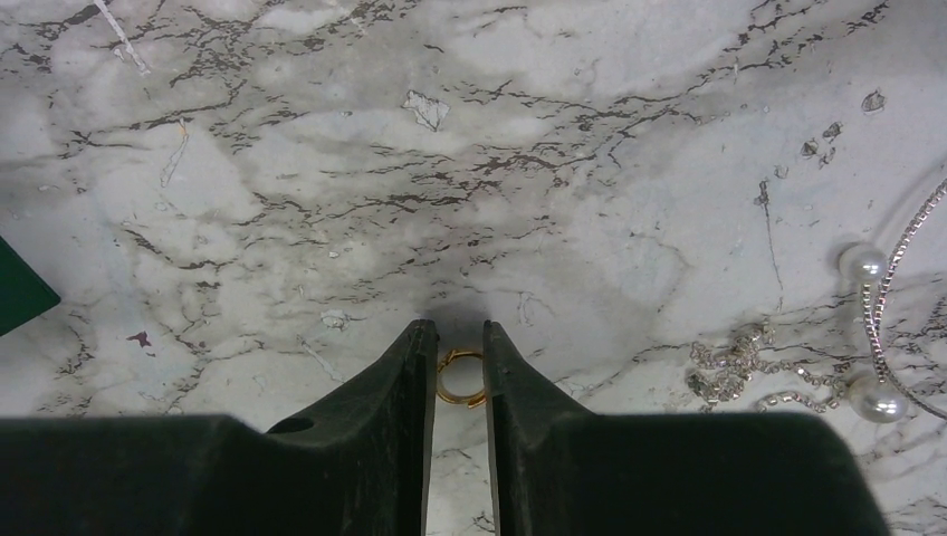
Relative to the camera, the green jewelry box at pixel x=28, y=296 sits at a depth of 13.7 centimeters.
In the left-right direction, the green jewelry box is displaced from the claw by 12.3 centimeters left.
